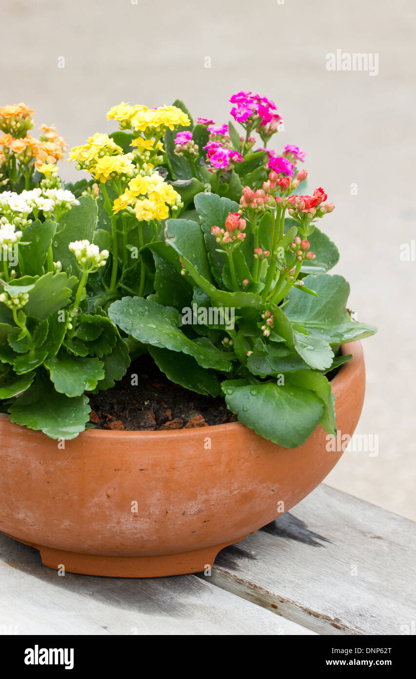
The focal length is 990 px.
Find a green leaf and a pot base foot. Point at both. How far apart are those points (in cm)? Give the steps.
Green leaf: at (163, 330), depth ≈ 58.7 cm
Pot base foot: at (131, 562), depth ≈ 59.5 cm
Gap in the image plane ≈ 14.0 cm
Depth gap = 59.5 − 58.7 = 0.8 cm
Straight-line distance = √(gap in the image plane² + depth gap²) = √(14.0² + 0.8²) = 14.0 cm
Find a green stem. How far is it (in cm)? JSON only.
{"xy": [114, 238], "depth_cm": 63.2}
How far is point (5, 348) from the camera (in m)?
0.574
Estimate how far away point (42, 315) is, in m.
0.568
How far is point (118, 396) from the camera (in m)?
0.630
